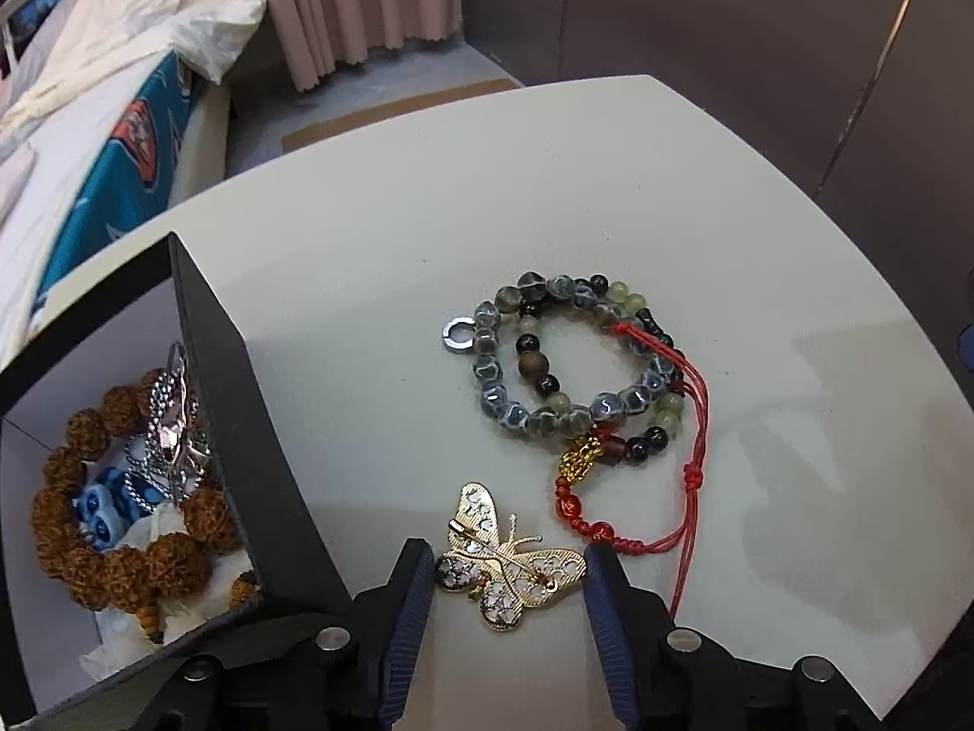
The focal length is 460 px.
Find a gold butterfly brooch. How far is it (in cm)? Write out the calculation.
Position in the image: (508, 566)
Endpoints: (448, 531), (552, 600)
Size in pixels = sqrt((552 - 448)^2 + (600 - 531)^2) = 125 px
Real size ≈ 3.5 cm
Distance from the camera = focal length * real size / size in pixels = 460 * 3.5 / 125 = 12.9 cm
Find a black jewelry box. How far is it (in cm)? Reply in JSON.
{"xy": [151, 482], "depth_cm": 12.0}
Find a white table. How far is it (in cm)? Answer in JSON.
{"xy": [765, 249], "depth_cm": 17.5}
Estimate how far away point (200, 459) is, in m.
0.111
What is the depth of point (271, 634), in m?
0.076
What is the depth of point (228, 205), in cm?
19.1
